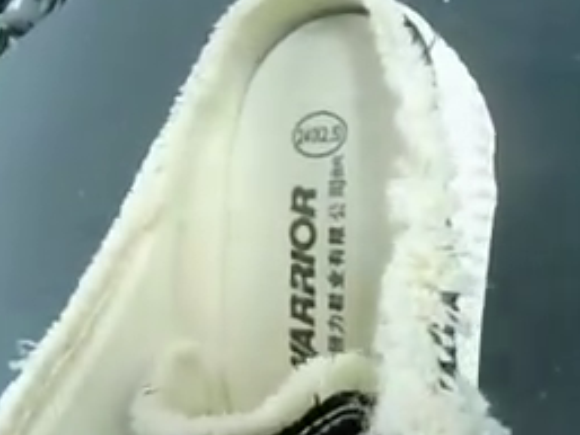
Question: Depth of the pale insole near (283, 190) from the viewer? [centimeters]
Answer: The camera is 11.9 centimeters from the pale insole near (283, 190).

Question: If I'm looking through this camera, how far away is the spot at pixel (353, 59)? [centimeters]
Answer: 11.1 centimeters, roughly.

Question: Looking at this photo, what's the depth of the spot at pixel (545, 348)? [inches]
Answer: Somewhere near 4.5 inches.

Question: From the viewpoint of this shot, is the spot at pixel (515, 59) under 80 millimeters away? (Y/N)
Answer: N

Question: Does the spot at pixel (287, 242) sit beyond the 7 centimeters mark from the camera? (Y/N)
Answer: Y

